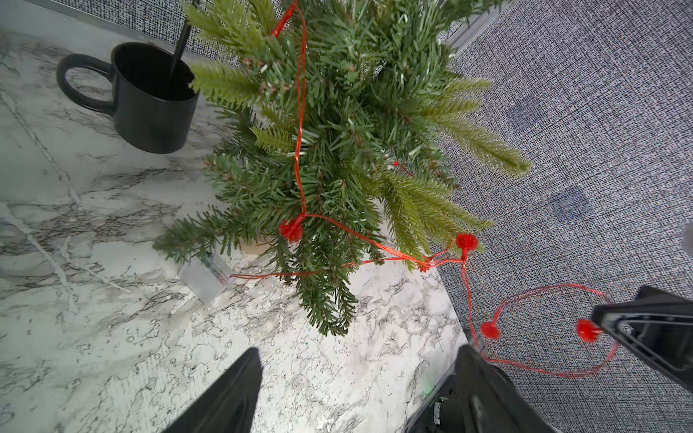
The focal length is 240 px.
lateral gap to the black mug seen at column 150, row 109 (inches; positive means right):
-9
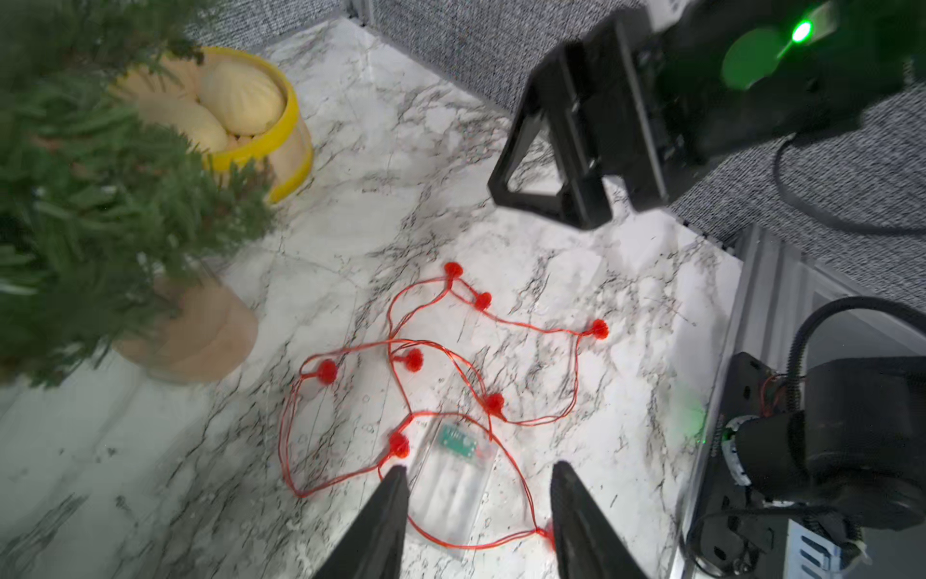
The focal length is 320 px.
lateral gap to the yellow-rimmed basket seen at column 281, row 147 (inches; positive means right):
-7
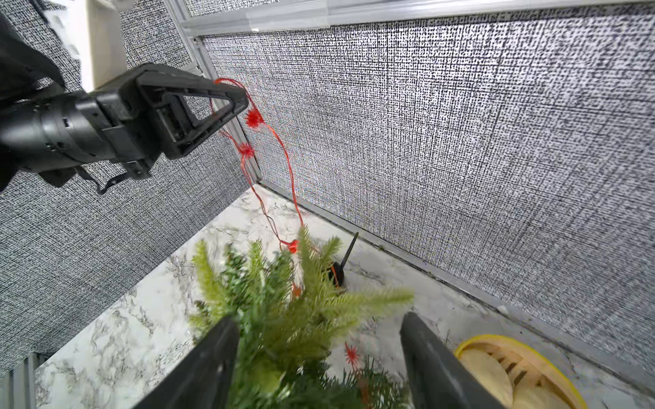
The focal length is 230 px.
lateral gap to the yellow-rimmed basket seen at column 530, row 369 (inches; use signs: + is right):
12
